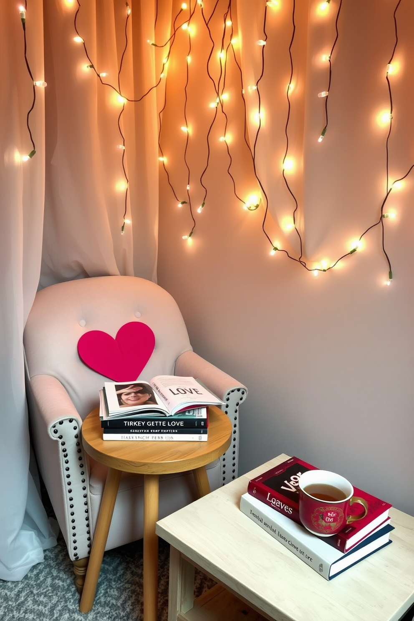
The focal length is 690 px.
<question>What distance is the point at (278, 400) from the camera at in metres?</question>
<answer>1.65</answer>
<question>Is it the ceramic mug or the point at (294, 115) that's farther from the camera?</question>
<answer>point at (294, 115)</answer>
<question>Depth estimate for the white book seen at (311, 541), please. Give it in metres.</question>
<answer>1.15</answer>
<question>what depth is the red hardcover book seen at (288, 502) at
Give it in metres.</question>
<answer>1.22</answer>
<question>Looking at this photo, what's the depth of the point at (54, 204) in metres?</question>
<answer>1.66</answer>
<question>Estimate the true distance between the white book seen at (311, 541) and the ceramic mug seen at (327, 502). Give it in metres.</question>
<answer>0.08</answer>
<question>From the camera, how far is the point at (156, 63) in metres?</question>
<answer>1.80</answer>
